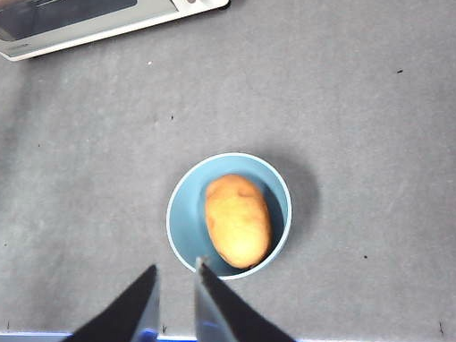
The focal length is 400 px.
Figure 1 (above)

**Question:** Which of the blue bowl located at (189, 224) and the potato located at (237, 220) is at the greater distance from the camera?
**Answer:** blue bowl

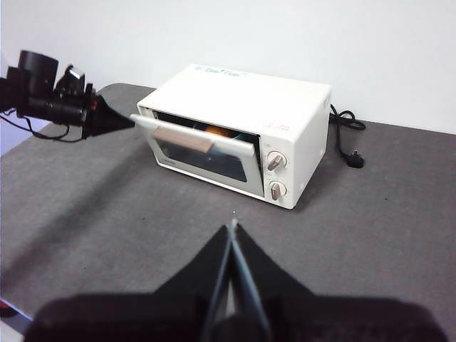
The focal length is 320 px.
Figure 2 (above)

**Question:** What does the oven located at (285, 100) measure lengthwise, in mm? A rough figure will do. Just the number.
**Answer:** 413

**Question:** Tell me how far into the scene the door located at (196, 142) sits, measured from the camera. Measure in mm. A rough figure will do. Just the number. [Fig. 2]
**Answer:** 623

